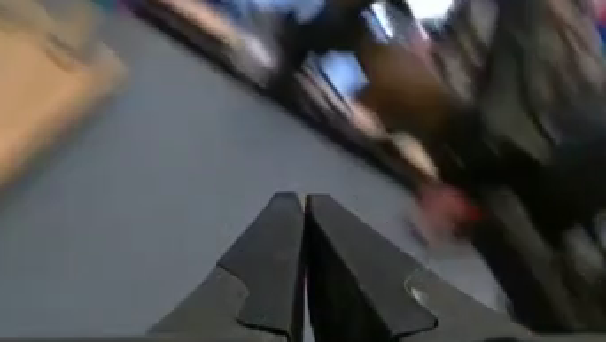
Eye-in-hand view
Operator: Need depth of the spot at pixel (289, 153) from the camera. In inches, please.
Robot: Roughly 26.2 inches from the viewpoint.
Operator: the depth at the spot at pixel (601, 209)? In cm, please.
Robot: About 38.1 centimeters from the camera.
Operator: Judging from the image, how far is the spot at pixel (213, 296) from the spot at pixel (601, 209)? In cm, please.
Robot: roughly 37.1 centimeters
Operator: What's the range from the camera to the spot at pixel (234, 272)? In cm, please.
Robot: Close to 7.4 centimeters.
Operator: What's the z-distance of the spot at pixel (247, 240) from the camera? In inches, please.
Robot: 3.3 inches from the camera.
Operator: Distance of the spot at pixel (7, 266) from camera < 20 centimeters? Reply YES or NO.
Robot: NO.
